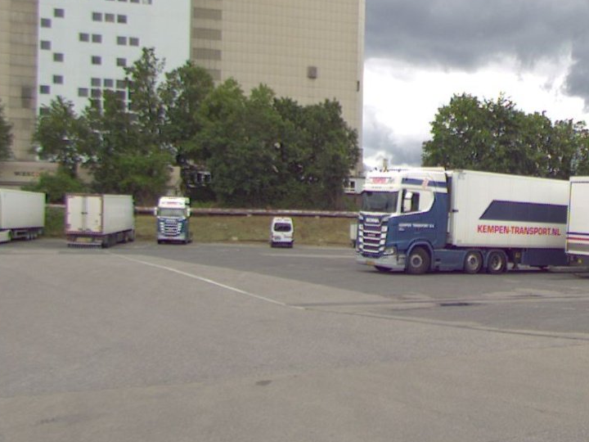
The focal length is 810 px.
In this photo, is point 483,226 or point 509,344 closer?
point 509,344

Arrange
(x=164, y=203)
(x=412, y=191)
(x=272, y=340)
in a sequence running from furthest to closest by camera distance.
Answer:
(x=164, y=203) > (x=412, y=191) > (x=272, y=340)

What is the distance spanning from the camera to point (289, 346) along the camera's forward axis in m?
9.96

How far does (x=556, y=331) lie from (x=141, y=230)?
71.7 m

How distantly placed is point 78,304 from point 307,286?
6.96 meters

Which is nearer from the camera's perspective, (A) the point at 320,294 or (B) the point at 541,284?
(A) the point at 320,294

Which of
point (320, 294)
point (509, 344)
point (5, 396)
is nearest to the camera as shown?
point (5, 396)

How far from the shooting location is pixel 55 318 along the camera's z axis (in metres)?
14.0

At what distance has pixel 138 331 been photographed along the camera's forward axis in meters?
11.8

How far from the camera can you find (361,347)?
9.88 m

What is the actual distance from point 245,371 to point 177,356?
1178mm

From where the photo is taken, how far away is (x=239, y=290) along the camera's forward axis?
2028 centimetres

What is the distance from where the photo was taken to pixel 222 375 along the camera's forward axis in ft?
26.6

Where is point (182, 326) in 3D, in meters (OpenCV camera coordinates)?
(-1.62, 1.52, 12.59)

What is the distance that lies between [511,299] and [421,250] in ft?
36.1

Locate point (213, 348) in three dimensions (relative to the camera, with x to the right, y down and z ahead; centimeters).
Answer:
(-92, 146, 987)

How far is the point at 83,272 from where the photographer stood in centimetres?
2431

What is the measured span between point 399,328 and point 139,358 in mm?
4364

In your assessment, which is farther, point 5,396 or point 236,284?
point 236,284

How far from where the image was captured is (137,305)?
54.1 ft

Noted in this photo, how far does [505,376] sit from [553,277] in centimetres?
2173

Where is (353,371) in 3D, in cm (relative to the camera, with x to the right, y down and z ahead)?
(61, 146, 821)

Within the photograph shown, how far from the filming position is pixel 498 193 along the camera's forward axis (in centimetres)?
3189
